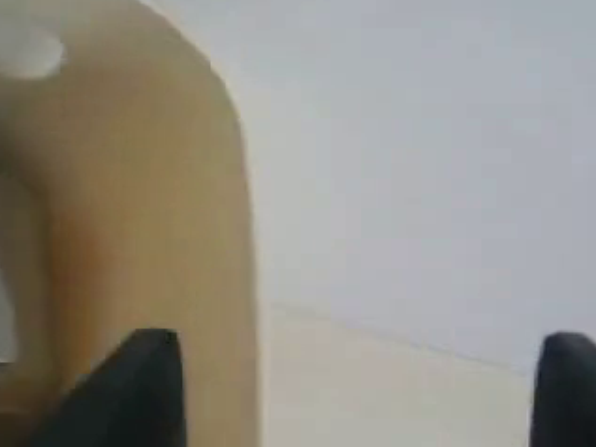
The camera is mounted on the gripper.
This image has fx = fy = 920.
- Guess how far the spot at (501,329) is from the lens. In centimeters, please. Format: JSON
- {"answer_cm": 49.6}
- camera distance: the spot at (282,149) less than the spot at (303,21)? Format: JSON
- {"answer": false}
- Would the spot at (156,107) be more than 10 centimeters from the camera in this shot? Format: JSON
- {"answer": true}
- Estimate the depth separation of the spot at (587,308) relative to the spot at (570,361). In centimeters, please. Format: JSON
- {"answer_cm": 37.9}
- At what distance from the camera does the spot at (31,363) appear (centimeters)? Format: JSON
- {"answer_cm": 30.4}
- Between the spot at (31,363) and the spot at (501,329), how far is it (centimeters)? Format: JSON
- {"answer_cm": 27.1}
